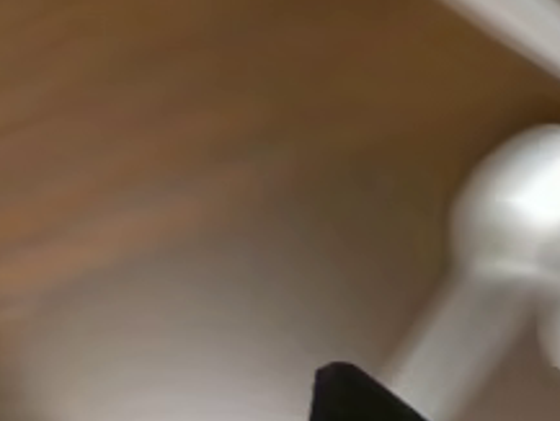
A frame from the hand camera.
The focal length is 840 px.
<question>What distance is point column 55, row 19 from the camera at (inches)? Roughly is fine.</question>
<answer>13</answer>
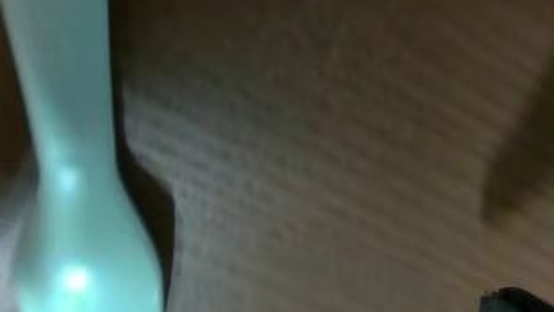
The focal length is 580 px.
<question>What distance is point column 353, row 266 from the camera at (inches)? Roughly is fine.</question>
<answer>5</answer>
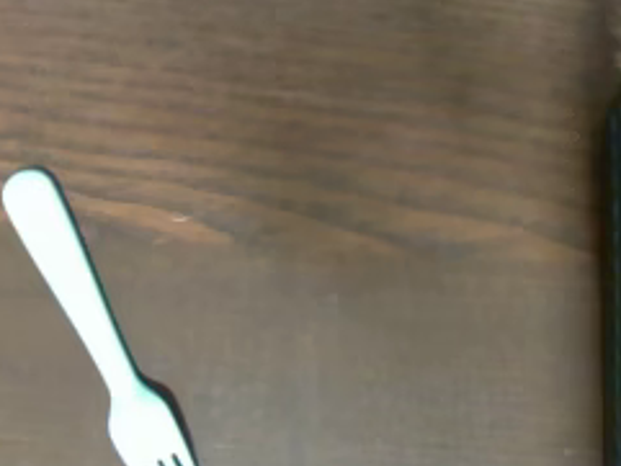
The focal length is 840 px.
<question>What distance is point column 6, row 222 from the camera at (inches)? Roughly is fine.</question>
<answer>15</answer>
